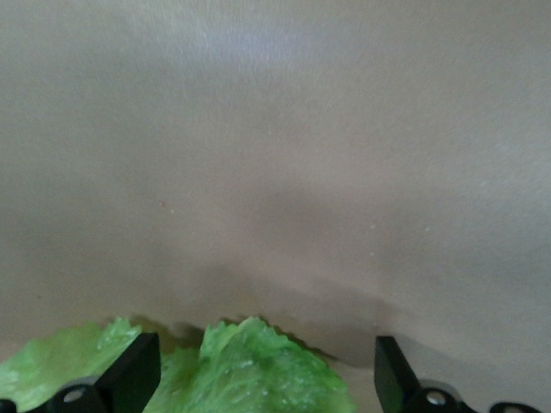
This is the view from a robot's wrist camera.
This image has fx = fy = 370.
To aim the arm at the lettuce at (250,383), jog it 0.3 in left and 0.5 in down.
